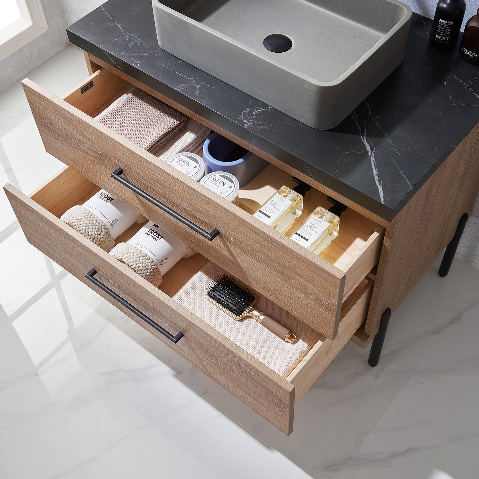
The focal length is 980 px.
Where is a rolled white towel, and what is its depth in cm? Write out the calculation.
Position in the image: (151, 252)
Endpoints: (111, 255), (195, 250)
Span in pixels = sqrt((195 - 111)^2 + (255 - 250)^2) = 84 px
Real span: about 18.6 cm
Distance = focal length * real span / span in pixels = 980 * 18.6 / 84 = 217.0 cm
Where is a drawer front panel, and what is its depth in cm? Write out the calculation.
Position in the image: (199, 207)
Endpoints: (24, 87), (340, 310)
Span in pixels = sqrt((340 - 24)^2 + (310 - 87)^2) = 387 px
Real span: about 77.9 cm
Distance = focal length * real span / span in pixels = 980 * 77.9 / 387 = 197.3 cm
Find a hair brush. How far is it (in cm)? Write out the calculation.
Position in the image: (242, 305)
Endpoints: (210, 283), (295, 340)
Span in pixels = sqrt((295 - 210)^2 + (340 - 283)^2) = 102 px
Real span: about 22.5 cm
Distance = focal length * real span / span in pixels = 980 * 22.5 / 102 = 216.2 cm
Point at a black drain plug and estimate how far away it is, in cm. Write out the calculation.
Position in the image: (277, 43)
Endpoints: (263, 42), (292, 43)
Span in pixels = sqrt((292 - 263)^2 + (43 - 42)^2) = 29 px
Real span: about 6.3 cm
Distance = focal length * real span / span in pixels = 980 * 6.3 / 29 = 212.9 cm
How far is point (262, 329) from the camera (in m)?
2.14
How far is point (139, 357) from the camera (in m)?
2.52
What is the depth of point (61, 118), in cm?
208.7
